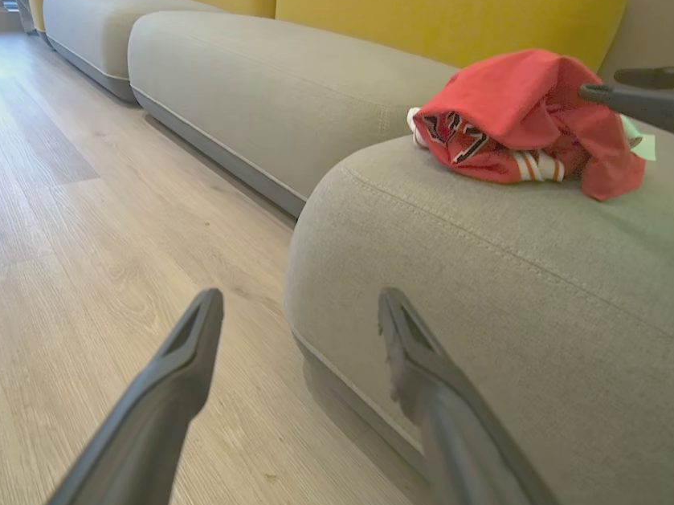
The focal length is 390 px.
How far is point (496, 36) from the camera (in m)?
0.977
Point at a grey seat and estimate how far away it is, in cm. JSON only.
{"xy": [561, 298], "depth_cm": 27.4}
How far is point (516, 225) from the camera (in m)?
0.314
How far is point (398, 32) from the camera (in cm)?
118.5
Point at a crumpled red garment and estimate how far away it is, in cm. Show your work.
Location: (522, 112)
Opposite edges: (429, 101), (627, 134)
Apparent size = sqrt((627 - 429)**2 + (134 - 101)**2) = 201 px
Physical size ~ 15.9 cm
Depth = focal length * physical size / apparent size = 390 * 15.9 / 201 = 30.9 cm
